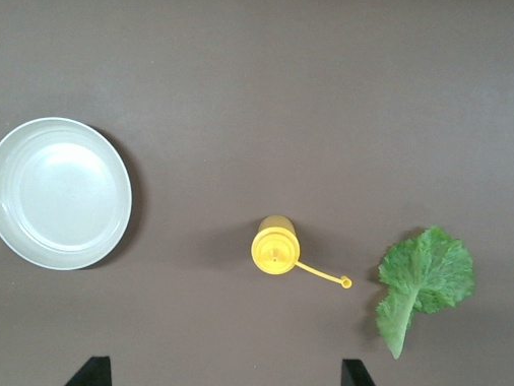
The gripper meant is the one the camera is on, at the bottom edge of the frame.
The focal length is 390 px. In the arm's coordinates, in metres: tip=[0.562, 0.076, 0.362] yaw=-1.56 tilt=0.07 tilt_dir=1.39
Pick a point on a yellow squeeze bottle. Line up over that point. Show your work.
Yellow squeeze bottle: at (274, 248)
Spot straight below the gripper: (257, 264)
Error right in the picture ~ 0.016 m
Error up in the picture ~ 0.016 m
Picture right, in the arm's axes = (cos(yaw), sin(yaw)) = (cos(-1.56), sin(-1.56)) = (0.011, -1.000)
Picture up, in the arm's axes = (-sin(yaw), cos(yaw)) = (1.000, 0.011)
Move = error right * picture right + error up * picture up = 0.016 * (0.011, -1.000) + 0.016 * (1.000, 0.011) = (0.016, -0.016) m
Target = tip + move = (0.562, 0.076) + (0.016, -0.016) = (0.578, 0.060) m
Distance to move = sqrt(0.016**2 + (-0.016)**2) = 0.023 m
Already lined up (within 0.02 m)? 0.023 >= 0.02, so no
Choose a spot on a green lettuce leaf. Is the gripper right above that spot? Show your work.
Green lettuce leaf: at (426, 269)
Spot straight below the gripper: (257, 264)
Error right in the picture ~ 0.207 m
Error up in the picture ~ -0.032 m
Picture right, in the arm's axes = (cos(yaw), sin(yaw)) = (cos(-1.56), sin(-1.56)) = (0.011, -1.000)
Picture up, in the arm's axes = (-sin(yaw), cos(yaw)) = (1.000, 0.011)
Move = error right * picture right + error up * picture up = 0.207 * (0.011, -1.000) + (-0.032) * (1.000, 0.011) = (-0.030, -0.207) m
Target = tip + move = (0.562, 0.076) + (-0.030, -0.207) = (0.532, -0.131) m
Distance to move = sqrt((-0.030)**2 + (-0.207)**2) = 0.209 m
Lined up (within 0.02 m)? 0.209 >= 0.02, so no
